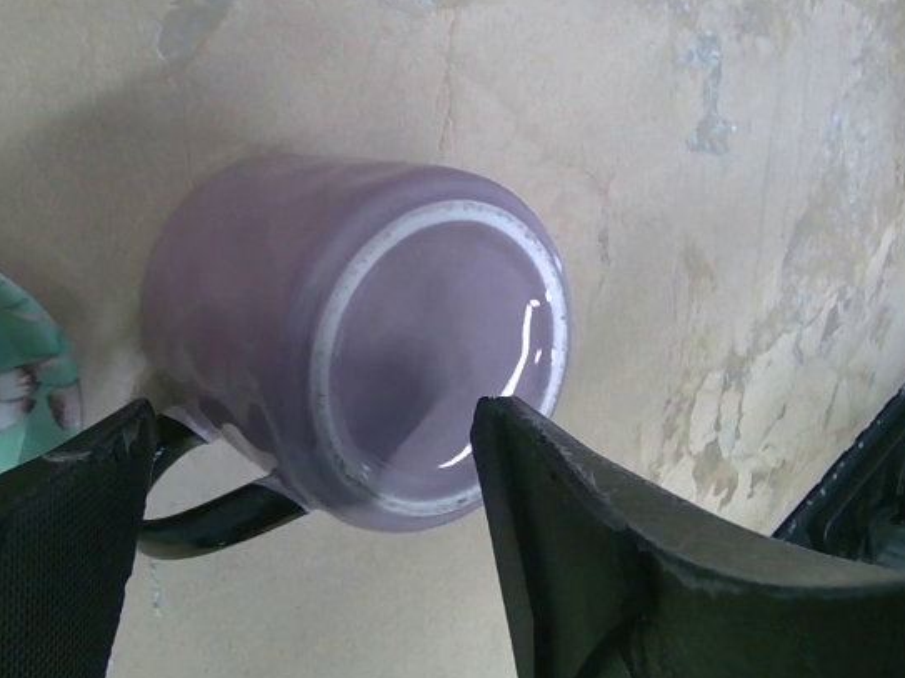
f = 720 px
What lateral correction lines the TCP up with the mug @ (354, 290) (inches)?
right by 0.2
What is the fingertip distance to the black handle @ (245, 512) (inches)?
1.1
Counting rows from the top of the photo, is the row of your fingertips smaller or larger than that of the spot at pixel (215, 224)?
Larger.
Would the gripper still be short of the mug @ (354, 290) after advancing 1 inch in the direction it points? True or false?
False.
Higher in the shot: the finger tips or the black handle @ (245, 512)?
The finger tips.
